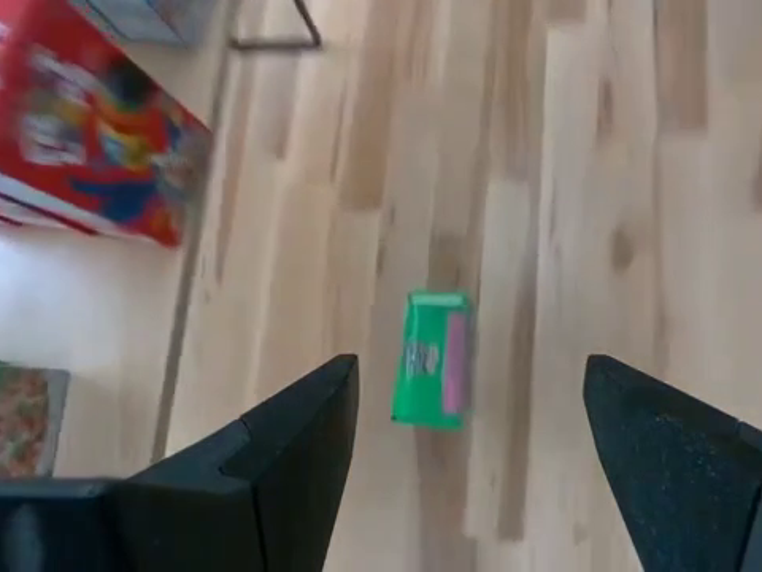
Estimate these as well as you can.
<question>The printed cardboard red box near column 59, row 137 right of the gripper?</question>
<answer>No</answer>
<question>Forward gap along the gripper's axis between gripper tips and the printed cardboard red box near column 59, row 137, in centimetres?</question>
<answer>Approximately 11.5 cm.</answer>
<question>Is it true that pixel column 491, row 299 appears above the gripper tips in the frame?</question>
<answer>Yes.</answer>
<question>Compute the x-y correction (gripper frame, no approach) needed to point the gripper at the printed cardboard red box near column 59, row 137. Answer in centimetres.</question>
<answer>Left: 16.0 cm; up: 4.3 cm.</answer>
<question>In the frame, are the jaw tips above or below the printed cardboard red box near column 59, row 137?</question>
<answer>Below.</answer>
